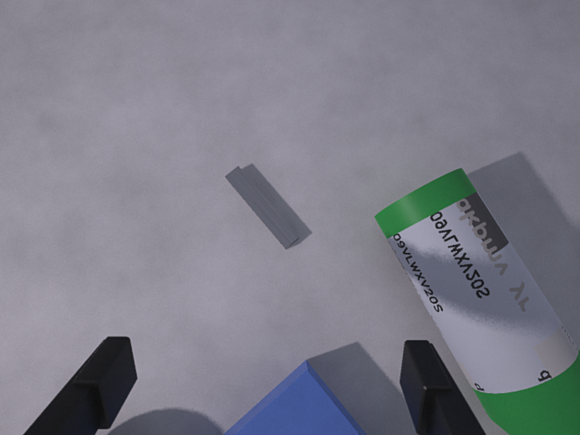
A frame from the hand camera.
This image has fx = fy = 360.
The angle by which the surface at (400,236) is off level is 65 degrees.
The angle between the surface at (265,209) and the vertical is 90 degrees.
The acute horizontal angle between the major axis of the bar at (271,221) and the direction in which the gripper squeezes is 49 degrees.
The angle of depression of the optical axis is 78 degrees.
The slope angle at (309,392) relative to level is 0 degrees.
